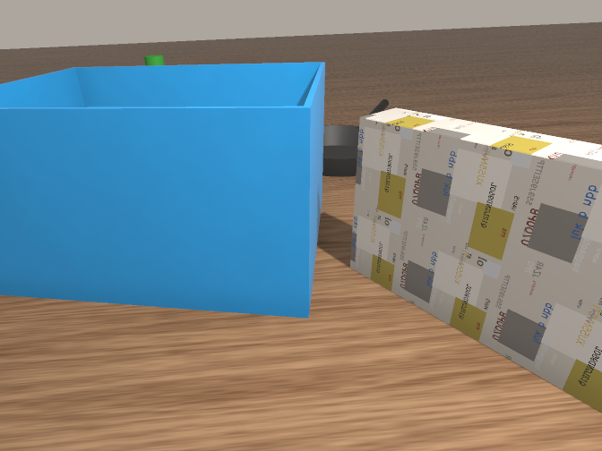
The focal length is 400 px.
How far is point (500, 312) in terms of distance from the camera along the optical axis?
0.37 metres

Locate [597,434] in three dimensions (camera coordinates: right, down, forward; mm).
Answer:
(222, 157, 317)

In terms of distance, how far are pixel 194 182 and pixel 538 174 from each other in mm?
279

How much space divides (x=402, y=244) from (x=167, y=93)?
1.422 ft

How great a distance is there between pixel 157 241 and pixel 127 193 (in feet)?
0.18

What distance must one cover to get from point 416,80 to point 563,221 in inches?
61.72

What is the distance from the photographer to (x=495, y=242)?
0.35 m

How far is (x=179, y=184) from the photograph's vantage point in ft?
1.19

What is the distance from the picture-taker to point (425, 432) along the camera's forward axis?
0.32 meters

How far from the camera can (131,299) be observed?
1.438ft

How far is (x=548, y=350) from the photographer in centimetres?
34.9

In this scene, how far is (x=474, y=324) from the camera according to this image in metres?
0.40

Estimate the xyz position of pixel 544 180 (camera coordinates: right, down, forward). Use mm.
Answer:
(178, -33, 308)

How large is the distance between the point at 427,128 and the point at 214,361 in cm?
29.4

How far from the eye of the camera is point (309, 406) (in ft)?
1.09

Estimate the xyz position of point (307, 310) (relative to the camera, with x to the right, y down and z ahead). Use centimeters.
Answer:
(0.6, 9.0, 42.1)

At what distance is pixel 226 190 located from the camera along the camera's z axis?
0.36 meters
